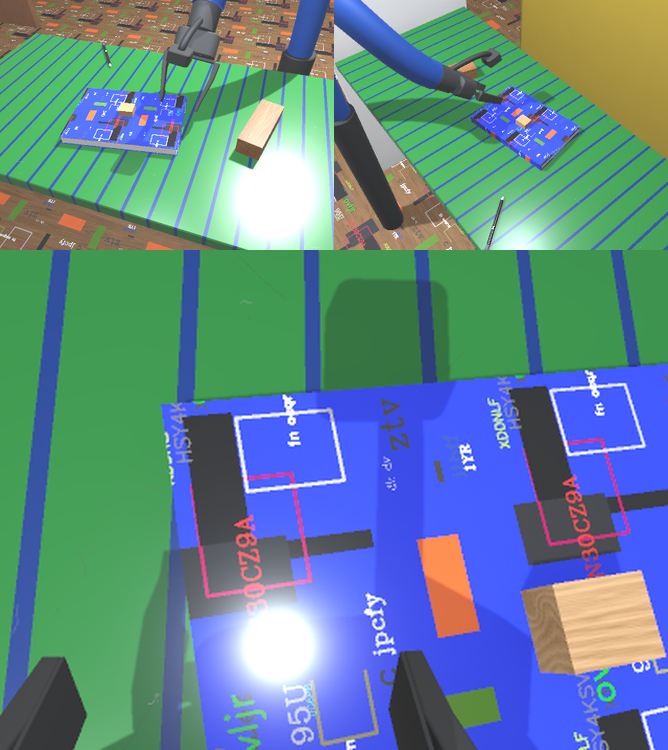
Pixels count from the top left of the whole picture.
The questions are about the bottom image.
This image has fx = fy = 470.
whats the distance gripper tips -> the block located at [592, 623]
(in inches)
=> ~4.3 inches
